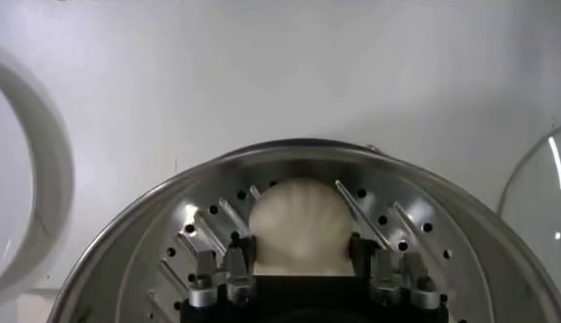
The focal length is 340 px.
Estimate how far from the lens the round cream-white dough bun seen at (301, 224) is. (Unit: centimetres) 22.2
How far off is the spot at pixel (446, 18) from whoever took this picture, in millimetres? 368
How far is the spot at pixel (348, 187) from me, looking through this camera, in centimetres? 23.9
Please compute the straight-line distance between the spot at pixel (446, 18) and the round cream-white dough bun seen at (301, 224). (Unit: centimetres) 30.1
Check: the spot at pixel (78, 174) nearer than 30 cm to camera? no
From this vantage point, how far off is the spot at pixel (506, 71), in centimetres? 36.9
